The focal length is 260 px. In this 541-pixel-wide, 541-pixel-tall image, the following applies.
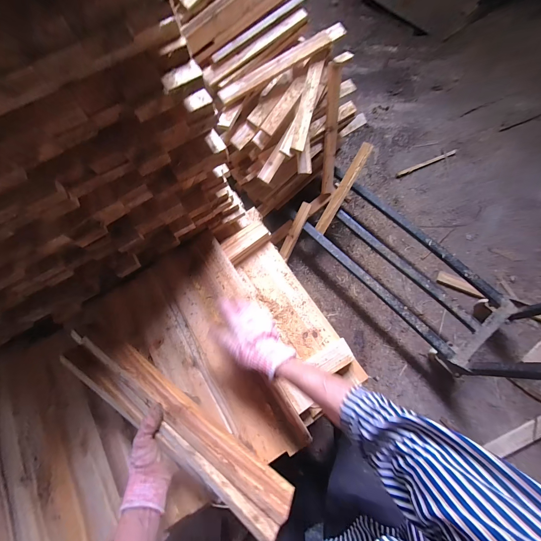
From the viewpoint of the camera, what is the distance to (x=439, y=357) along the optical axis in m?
1.05

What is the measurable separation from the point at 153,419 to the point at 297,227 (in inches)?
39.54

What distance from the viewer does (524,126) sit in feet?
5.38

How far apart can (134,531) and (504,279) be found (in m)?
1.66

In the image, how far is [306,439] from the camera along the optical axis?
1.631 feet

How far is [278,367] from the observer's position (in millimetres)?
425

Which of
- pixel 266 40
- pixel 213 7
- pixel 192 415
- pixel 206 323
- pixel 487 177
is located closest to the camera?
pixel 192 415

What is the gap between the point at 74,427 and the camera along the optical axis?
1.764 feet

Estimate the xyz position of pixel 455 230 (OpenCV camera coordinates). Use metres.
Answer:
(0.997, -0.214, 1.407)

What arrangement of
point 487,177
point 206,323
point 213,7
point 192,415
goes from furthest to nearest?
point 487,177 > point 213,7 > point 206,323 > point 192,415

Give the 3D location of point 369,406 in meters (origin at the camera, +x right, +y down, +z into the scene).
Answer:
(0.132, 0.181, 0.347)

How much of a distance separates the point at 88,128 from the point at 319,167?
1136 millimetres

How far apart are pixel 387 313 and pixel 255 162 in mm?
930

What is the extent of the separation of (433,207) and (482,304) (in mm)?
586

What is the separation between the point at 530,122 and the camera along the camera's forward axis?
1.67 meters

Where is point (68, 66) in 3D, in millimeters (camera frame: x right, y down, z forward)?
(-210, -213, 272)

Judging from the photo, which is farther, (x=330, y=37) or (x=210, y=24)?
(x=330, y=37)

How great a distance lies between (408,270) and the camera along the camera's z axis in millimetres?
1148

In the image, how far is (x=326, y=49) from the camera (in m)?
1.04

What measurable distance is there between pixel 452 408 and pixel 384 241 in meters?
0.81

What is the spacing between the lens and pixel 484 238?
1.36 meters

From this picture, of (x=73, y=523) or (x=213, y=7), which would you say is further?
(x=213, y=7)

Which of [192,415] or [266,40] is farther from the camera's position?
[266,40]
